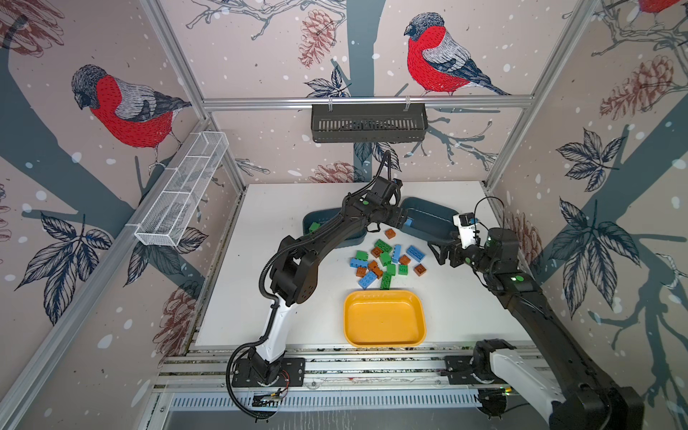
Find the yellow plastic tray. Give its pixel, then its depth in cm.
(373, 318), 84.5 cm
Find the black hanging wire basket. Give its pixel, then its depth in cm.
(349, 123), 110.2 cm
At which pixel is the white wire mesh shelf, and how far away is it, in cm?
(168, 216), 73.2 cm
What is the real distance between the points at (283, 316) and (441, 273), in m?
0.604
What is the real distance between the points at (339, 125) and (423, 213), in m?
0.521
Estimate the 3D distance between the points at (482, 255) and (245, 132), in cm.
98.1
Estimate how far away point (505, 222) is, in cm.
116.3
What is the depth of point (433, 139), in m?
1.108
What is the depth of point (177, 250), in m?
0.847
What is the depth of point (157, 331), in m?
0.760
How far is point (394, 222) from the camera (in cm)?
82.2
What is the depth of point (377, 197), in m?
0.723
